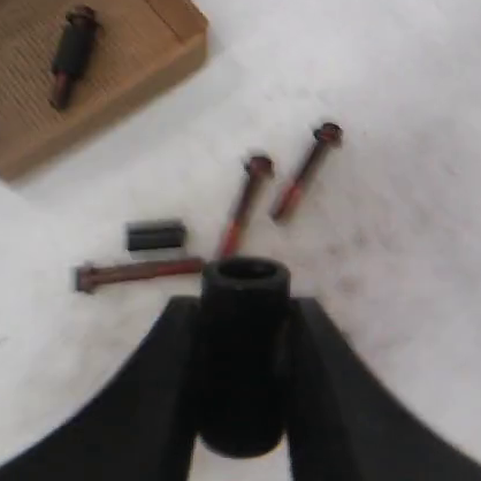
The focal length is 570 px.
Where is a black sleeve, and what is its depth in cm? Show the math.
Position in the image: (243, 356)
Opposite edges: (237, 457), (247, 257)
Size in the image = √((247 - 237)² + (457 - 257)²) = 200 px
Real size ≈ 3.7 cm
Distance from the camera = focal length · real size / size in the image = 570 · 3.7 / 200 = 10.5 cm
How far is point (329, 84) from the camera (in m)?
0.403
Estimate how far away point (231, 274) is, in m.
0.113
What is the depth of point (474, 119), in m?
0.402
